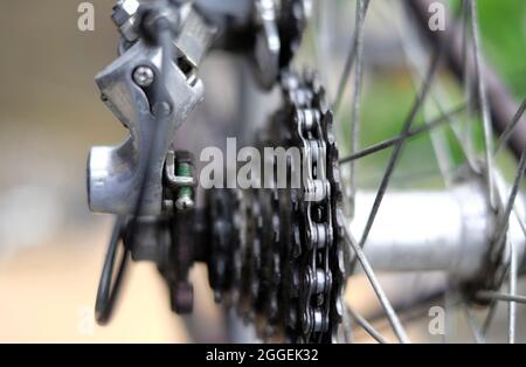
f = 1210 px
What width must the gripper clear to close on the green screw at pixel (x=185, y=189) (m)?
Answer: 0.004 metres
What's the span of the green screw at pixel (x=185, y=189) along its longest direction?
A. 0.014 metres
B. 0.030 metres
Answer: A
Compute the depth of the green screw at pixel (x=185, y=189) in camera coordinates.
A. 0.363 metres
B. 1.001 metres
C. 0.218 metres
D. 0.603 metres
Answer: A
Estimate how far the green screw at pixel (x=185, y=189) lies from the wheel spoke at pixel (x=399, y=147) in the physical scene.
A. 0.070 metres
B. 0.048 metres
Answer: A
